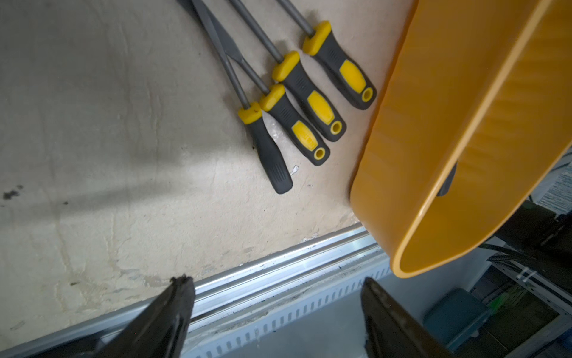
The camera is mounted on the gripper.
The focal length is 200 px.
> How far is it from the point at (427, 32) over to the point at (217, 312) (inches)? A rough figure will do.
Close to 10 inches.
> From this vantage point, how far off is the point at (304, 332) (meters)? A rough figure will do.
Roughly 0.29 meters.
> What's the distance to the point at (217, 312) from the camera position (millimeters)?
194 millimeters from the camera.
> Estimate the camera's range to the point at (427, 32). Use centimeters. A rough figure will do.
Depth: 11 centimeters.
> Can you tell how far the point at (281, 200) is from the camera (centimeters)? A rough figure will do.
Its depth is about 16 centimeters.
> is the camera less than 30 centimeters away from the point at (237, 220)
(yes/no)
yes
